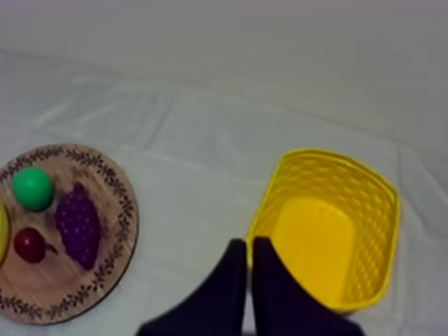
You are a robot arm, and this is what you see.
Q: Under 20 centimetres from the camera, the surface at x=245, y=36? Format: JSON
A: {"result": false}
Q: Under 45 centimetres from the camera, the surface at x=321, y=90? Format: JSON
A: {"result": false}
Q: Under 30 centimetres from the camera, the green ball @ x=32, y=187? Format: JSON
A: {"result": false}
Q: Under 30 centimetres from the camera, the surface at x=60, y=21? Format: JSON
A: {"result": false}
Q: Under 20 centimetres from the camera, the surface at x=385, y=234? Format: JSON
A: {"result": false}
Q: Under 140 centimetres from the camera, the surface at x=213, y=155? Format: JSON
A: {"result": true}
